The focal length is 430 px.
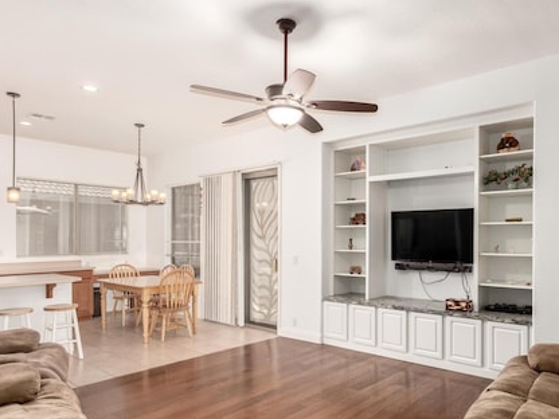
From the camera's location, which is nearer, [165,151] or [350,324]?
[350,324]

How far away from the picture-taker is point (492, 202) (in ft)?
14.5

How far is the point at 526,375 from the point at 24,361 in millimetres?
3114

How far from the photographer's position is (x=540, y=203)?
3.63 m

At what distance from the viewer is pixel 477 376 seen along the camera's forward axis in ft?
12.8

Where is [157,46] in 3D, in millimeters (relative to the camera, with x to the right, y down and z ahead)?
(-998, -1358, 3808)

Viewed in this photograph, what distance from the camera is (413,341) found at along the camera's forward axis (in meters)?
4.42

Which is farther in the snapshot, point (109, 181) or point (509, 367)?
point (109, 181)

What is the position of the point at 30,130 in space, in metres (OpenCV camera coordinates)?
(-3.70, -1.15, 6.95)

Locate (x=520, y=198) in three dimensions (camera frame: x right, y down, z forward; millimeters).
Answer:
(2534, -119, 4233)

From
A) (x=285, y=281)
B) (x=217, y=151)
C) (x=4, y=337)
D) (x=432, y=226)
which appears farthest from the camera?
(x=217, y=151)

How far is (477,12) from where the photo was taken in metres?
3.01

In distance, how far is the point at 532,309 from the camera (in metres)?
3.63

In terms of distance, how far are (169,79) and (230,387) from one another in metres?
3.11

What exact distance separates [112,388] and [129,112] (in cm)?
344

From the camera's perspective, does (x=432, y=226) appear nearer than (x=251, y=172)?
Yes

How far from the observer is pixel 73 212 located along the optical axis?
7.98m

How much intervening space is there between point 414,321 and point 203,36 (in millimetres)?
3415

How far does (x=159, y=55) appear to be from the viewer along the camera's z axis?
4011 mm

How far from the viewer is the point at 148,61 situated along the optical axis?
13.6 ft

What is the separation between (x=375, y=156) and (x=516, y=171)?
5.48 feet

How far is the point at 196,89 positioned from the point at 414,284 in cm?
344

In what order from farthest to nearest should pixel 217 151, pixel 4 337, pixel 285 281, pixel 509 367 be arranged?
1. pixel 217 151
2. pixel 285 281
3. pixel 4 337
4. pixel 509 367
